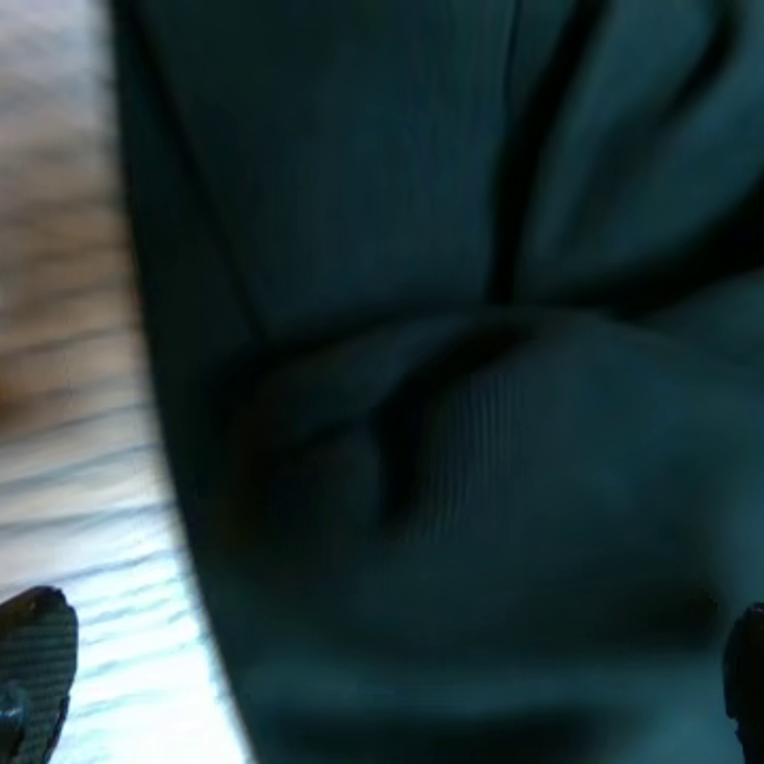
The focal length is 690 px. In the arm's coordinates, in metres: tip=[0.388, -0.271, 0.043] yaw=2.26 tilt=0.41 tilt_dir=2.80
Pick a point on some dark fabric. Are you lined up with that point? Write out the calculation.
Dark fabric: pixel (612, 266)
Spot straight below the gripper: (330, 517)
Offset right in the picture: about 0.062 m
Offset up in the picture: about 0.044 m
Picture right, in the arm's axes = (cos(yaw), sin(yaw)) = (cos(2.26), sin(2.26)) = (-0.636, 0.772)
Picture up, in the arm's axes = (-sin(yaw), cos(yaw)) = (-0.772, -0.636)
Move = offset right * picture right + offset up * picture up = 0.062 * (-0.636, 0.772) + 0.044 * (-0.772, -0.636) = (-0.073, 0.020) m
Goal = tip + move = (0.388, -0.271) + (-0.073, 0.020) = (0.315, -0.251) m
Distance to move = sqrt((-0.073)^2 + 0.020^2) = 0.076 m
Lined up (within 0.02 m)? 0.076 >= 0.02, so no
